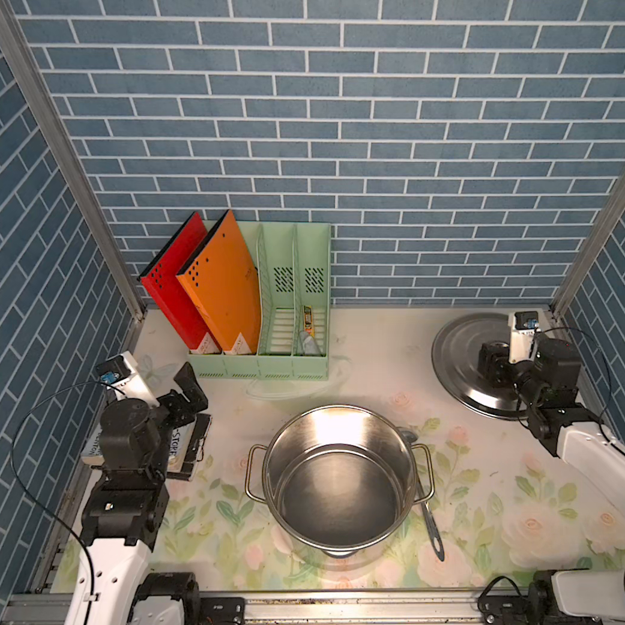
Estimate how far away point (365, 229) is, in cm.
107.4
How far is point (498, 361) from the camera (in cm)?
78.7
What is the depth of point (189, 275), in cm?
86.6
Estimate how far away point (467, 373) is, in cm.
87.7
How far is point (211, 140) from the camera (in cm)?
90.8
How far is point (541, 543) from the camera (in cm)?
83.9
